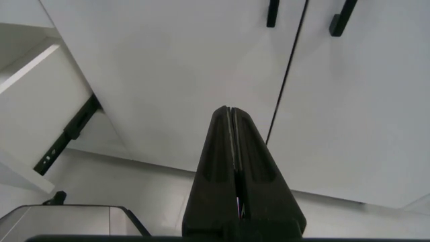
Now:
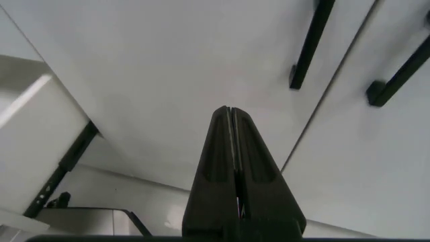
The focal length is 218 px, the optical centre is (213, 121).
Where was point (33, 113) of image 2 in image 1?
[42, 77]
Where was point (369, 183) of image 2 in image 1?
[348, 134]
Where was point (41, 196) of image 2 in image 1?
[48, 157]
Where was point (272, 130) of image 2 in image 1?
[257, 81]
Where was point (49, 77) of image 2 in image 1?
[57, 46]
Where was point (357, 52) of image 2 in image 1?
out of view
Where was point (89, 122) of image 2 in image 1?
[92, 94]
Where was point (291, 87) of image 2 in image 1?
[267, 26]
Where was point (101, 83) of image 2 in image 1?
[105, 45]
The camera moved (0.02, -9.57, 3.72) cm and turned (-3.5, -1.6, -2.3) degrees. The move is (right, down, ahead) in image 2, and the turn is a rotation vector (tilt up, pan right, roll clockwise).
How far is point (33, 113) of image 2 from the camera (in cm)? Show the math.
Match in image 1: (42, 77)
Lens distortion: small
With the camera's turn undone = (42, 77) rotated by (3.5, 1.6, 2.3) degrees = (51, 57)
Shift in y = 57 - 113 = -56 px
Pixels from centre = 57 - 121 = -64 px
Depth = (focal length * move down - pixels from centre * move ahead) / shift = (218 * (-9.57) - (-64) * 3.72) / (-56) = (-2086.26 - (-238.08)) / (-56) = -1848.18 / (-56) = 33.0 cm
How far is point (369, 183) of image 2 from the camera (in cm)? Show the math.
Match in image 1: (348, 134)
Lens distortion: small
With the camera's turn undone = (348, 134) rotated by (3.5, 1.6, 2.3) degrees = (356, 126)
Shift in y = 126 - 183 = -57 px
Pixels from centre = 126 - 121 = 5 px
Depth = (focal length * move down - pixels from centre * move ahead) / shift = (218 * (-9.57) - 5 * 3.72) / (-57) = (-2086.26 - 18.6) / (-57) = -2104.86 / (-57) = 36.9 cm
